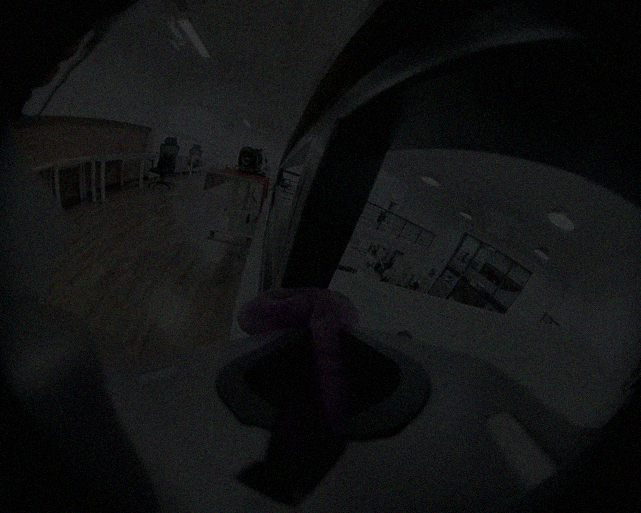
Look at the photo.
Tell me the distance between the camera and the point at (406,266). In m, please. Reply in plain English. Approximately 7.51 m.
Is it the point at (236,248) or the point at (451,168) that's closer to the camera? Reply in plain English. Pretty sure it's the point at (236,248).
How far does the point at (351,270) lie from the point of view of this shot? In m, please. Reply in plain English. 6.07 m.
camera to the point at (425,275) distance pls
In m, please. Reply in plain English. Depth: 6.52 m.
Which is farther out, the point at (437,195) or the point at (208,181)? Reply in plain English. The point at (437,195) is further away.
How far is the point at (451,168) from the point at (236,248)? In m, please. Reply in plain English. That's roughly 6.16 m.
